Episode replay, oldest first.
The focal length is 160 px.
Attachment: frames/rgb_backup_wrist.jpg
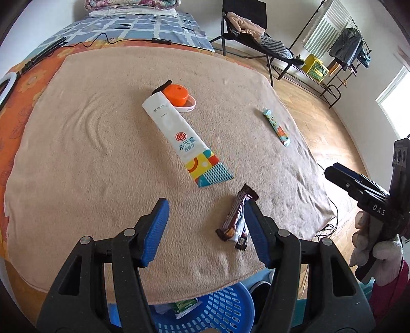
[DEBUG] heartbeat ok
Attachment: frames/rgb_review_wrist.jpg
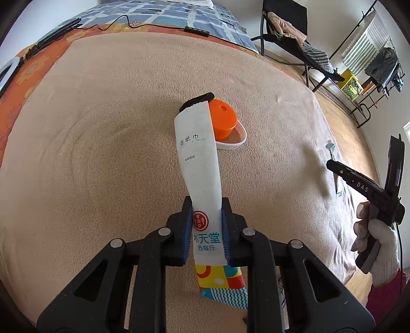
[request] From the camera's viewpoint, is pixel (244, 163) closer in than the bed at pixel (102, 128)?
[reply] no
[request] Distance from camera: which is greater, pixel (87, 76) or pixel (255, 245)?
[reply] pixel (87, 76)
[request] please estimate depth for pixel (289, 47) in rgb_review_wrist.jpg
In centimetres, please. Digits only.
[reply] 62.2
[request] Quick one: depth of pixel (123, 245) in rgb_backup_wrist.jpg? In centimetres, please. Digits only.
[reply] 6.1
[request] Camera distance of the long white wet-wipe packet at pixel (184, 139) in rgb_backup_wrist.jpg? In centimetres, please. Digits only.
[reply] 20.7
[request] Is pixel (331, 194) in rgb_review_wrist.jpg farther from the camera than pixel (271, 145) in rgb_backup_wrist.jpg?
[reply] no
